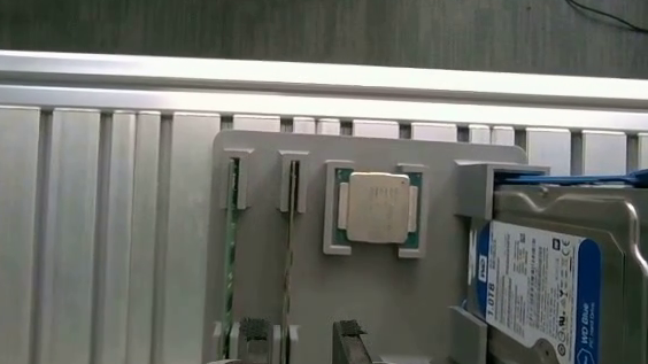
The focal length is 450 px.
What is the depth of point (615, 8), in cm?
121.5
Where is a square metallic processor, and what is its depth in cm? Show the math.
Pixel: (378, 206)
Edge pixels: (376, 243), (380, 173)
Apparent span = √((380 - 376)² + (243 - 173)²) = 70 px
Real span ≈ 4.3 cm
Depth = focal length · real span / apparent span = 450 · 4.3 / 70 = 27.6 cm
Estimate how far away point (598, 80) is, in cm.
31.0
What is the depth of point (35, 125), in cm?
29.4
